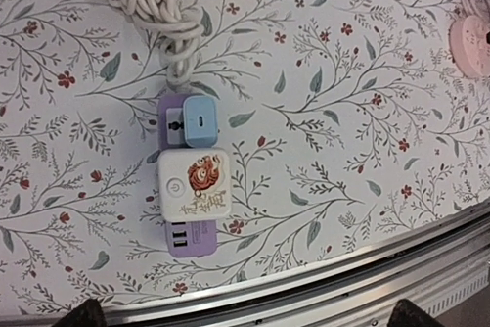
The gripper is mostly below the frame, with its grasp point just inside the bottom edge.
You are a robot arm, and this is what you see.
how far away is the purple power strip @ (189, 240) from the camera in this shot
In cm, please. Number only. 31
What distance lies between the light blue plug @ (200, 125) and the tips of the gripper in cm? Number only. 20
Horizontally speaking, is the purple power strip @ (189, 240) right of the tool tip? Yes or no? no
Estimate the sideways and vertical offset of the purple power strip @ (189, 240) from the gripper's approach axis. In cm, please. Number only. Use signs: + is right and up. [-6, -12]
